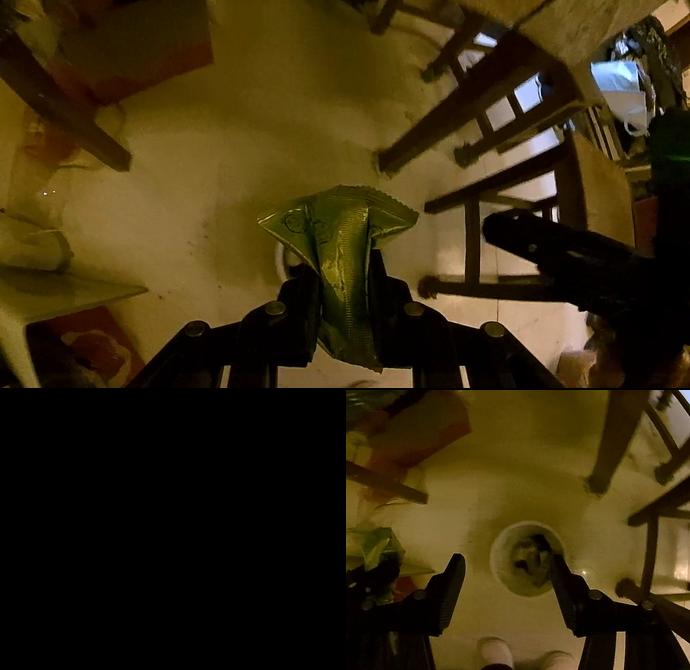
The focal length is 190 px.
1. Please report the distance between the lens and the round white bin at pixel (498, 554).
~44 cm
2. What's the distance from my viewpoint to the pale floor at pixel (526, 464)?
~59 cm
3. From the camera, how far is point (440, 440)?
~61 cm
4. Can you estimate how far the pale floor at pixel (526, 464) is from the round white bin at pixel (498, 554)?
~33 cm
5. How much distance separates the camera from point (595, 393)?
~55 cm
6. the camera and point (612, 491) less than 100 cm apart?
Yes
